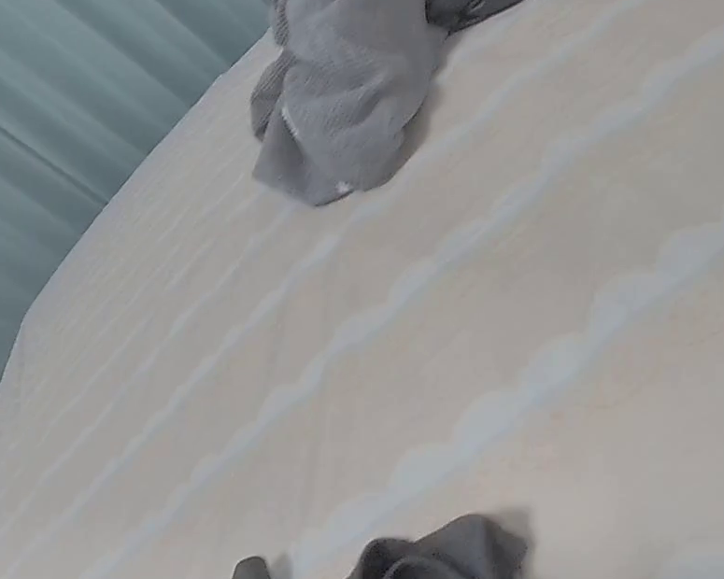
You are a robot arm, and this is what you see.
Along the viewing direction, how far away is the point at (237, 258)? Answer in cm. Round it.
That's 35 cm.
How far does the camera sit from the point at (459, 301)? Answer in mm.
185 mm or so.
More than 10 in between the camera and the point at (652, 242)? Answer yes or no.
no
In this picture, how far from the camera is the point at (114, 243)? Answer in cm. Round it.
Close to 78 cm.
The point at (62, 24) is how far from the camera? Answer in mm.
The camera is 1180 mm from the point at (62, 24).
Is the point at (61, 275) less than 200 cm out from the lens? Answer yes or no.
yes
